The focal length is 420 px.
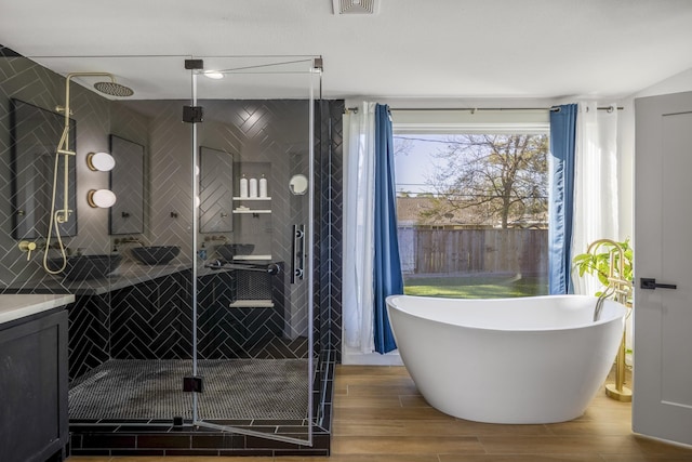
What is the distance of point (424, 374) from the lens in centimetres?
280

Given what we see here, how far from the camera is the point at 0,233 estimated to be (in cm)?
252

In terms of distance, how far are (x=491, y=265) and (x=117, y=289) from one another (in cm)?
319

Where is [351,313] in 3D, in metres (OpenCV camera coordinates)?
(0.05, 0.70, 3.61)

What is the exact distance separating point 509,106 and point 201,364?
3.29 metres

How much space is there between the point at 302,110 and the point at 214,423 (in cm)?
209

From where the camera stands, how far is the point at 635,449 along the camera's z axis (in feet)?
7.75

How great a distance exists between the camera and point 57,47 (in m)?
2.59

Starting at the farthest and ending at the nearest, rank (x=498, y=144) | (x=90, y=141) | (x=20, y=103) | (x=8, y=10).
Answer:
1. (x=498, y=144)
2. (x=90, y=141)
3. (x=20, y=103)
4. (x=8, y=10)

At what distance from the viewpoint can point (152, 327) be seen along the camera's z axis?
349 cm

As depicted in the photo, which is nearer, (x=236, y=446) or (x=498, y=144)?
(x=236, y=446)

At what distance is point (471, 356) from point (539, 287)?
165cm

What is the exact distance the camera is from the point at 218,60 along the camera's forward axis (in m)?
2.79

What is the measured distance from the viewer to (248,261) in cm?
325

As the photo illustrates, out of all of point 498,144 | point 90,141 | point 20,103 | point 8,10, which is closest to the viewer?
point 8,10

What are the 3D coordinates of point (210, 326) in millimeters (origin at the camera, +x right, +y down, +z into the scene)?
(-1058, 742, 3299)

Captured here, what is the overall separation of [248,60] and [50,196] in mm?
1631

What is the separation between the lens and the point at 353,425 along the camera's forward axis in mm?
2637

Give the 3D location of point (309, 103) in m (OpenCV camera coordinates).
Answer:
(-0.24, -0.83, 2.76)

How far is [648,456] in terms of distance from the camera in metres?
2.30

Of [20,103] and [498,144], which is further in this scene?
[498,144]

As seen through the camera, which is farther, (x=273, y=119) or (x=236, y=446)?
(x=273, y=119)

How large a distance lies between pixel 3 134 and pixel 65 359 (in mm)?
1452
